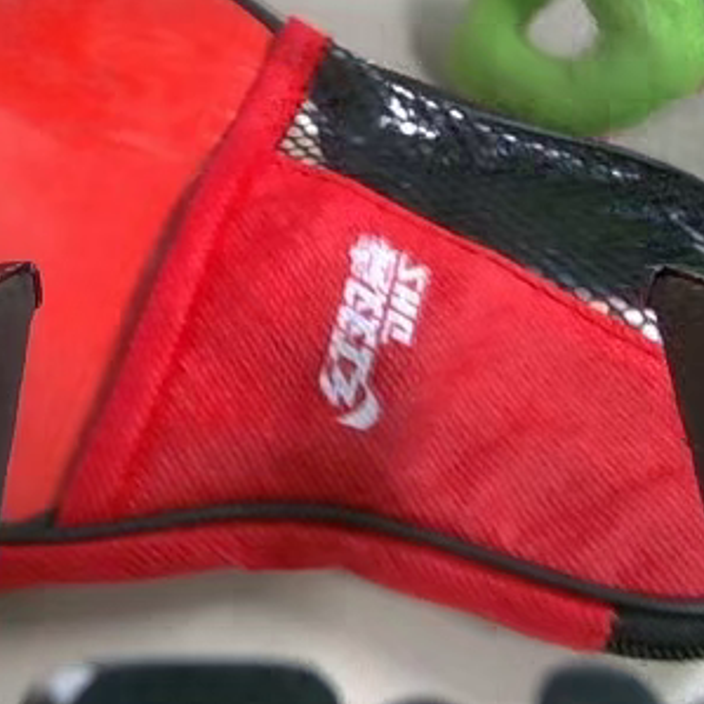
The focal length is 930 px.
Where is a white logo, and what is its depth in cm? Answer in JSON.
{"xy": [382, 288], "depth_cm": 17.1}
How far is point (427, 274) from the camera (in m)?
0.175
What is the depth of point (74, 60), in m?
0.205
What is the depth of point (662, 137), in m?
0.238
